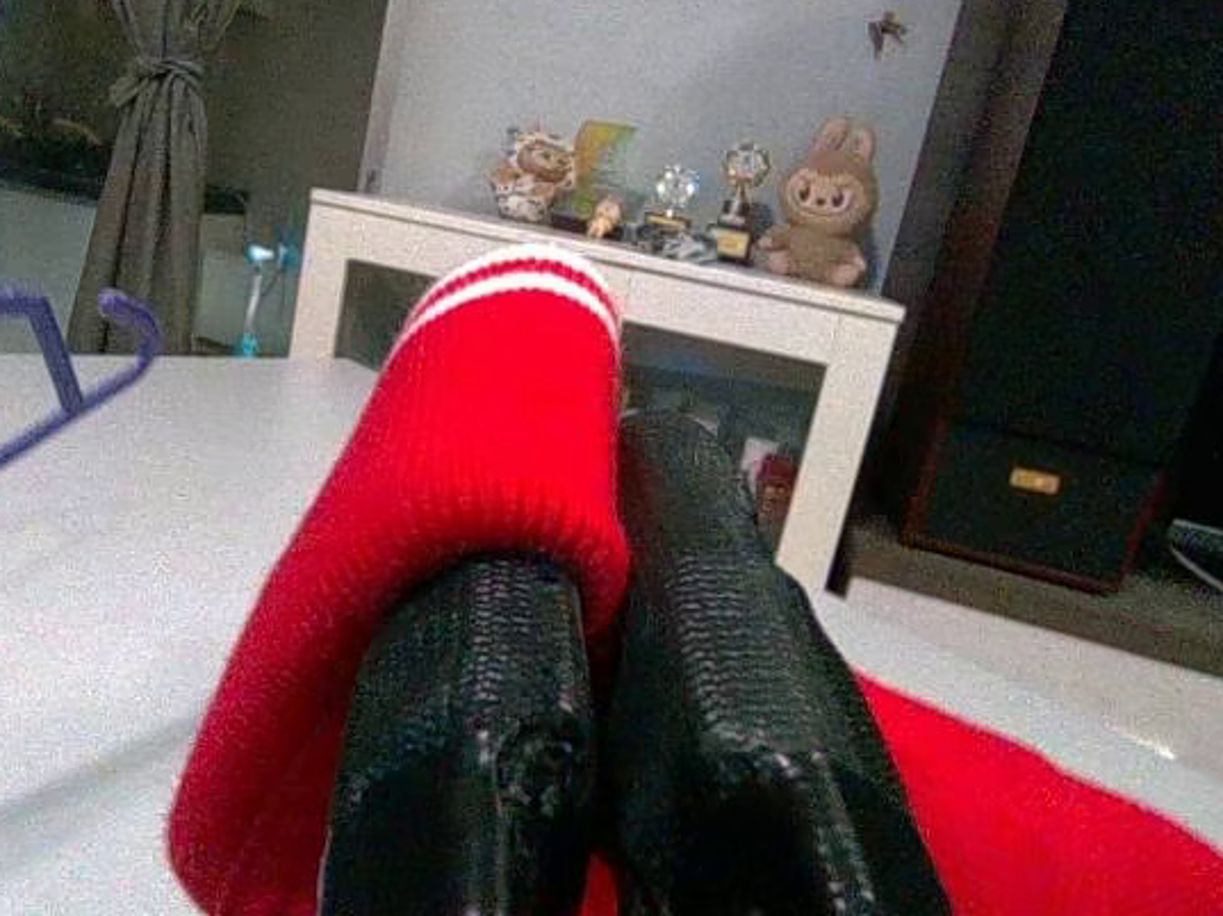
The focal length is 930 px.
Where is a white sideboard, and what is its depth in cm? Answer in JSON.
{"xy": [834, 329], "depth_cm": 102.7}
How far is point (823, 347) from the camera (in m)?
1.033
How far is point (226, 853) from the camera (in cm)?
7.3
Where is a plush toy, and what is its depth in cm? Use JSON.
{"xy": [830, 192], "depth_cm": 125.3}
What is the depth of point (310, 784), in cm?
7.0
